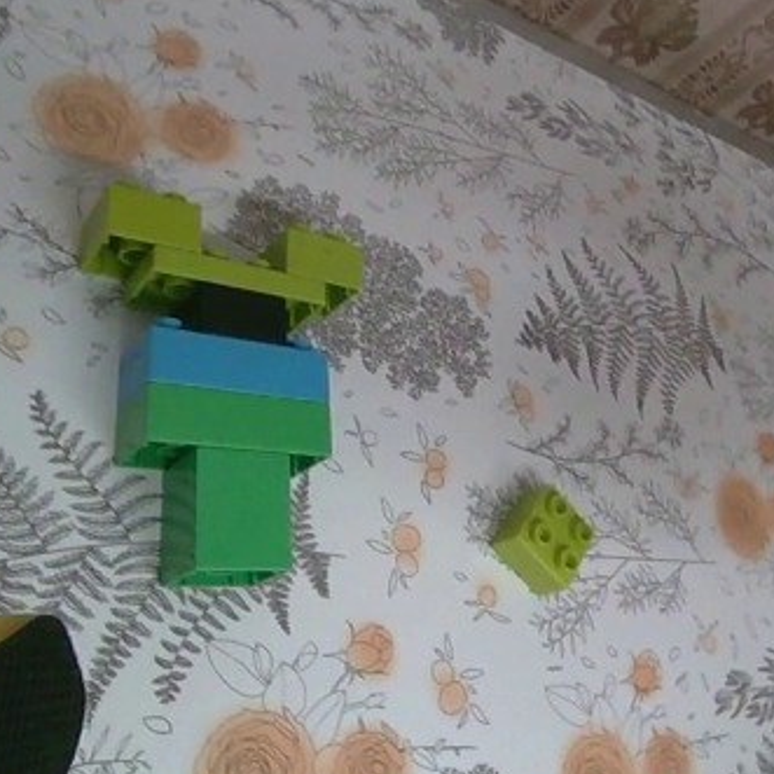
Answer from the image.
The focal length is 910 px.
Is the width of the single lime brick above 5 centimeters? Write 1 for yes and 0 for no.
0
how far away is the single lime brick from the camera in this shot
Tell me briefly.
Depth: 37.2 centimeters.
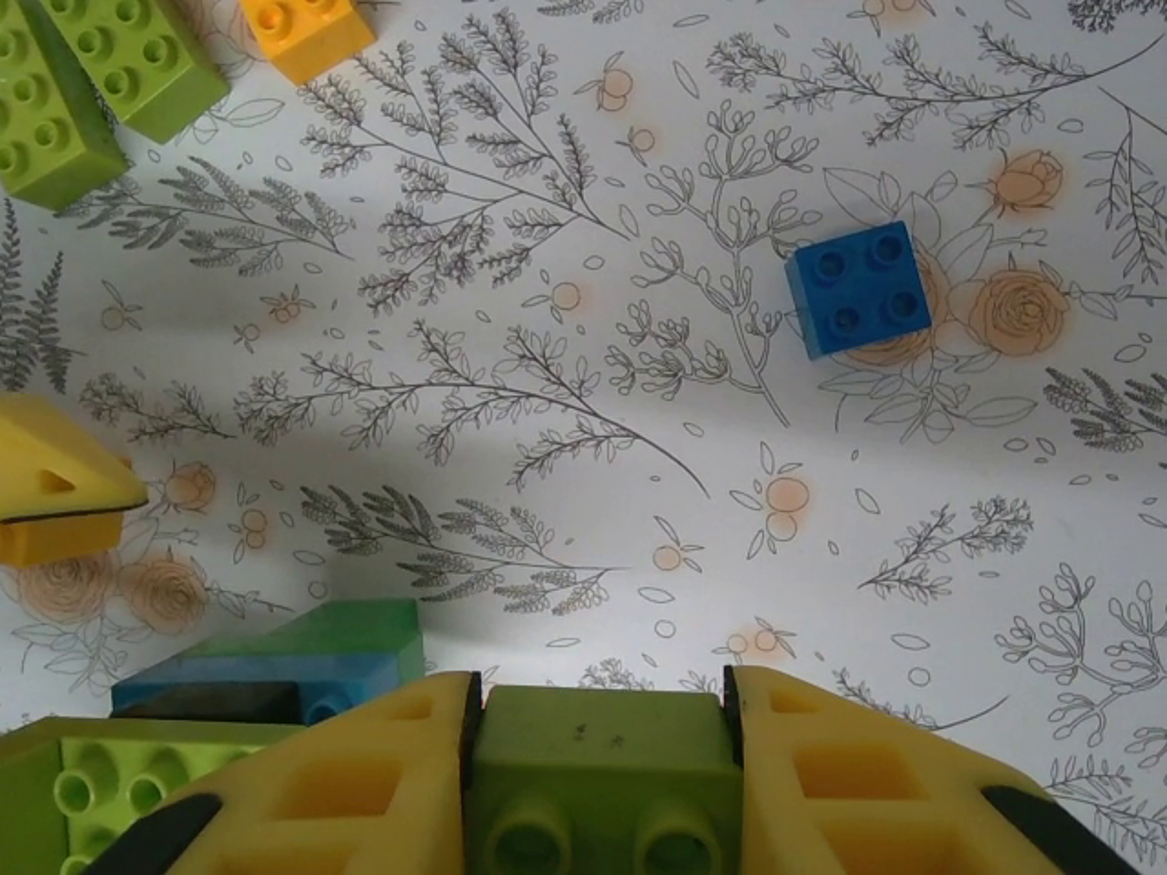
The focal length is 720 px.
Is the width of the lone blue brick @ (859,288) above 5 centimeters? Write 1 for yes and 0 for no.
0
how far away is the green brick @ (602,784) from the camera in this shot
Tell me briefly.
Depth: 7.7 centimeters.
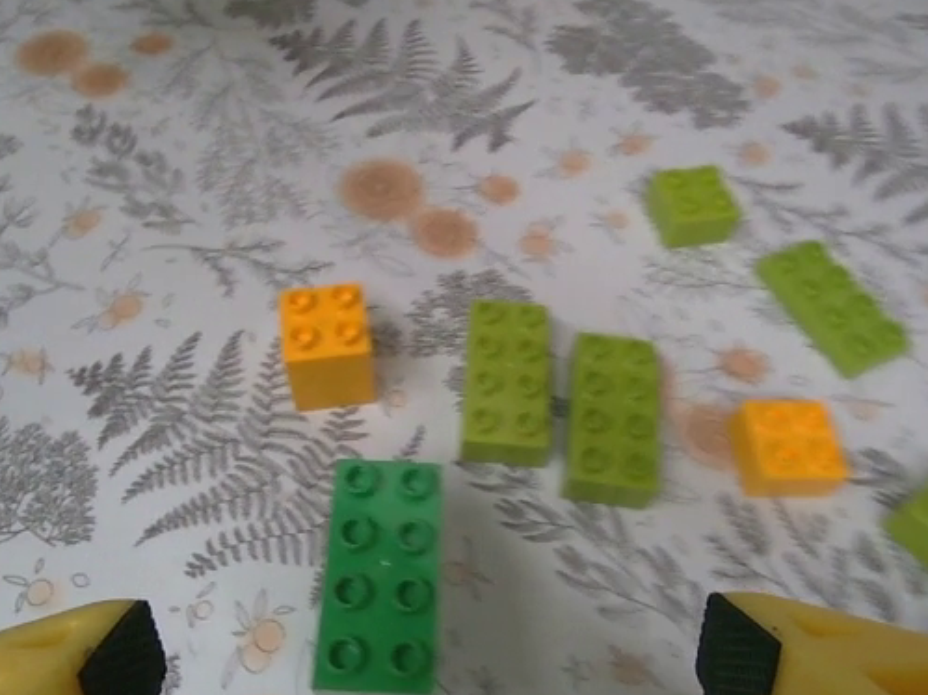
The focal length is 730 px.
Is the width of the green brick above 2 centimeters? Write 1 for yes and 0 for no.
1
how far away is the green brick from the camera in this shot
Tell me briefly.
Depth: 19.7 centimeters.
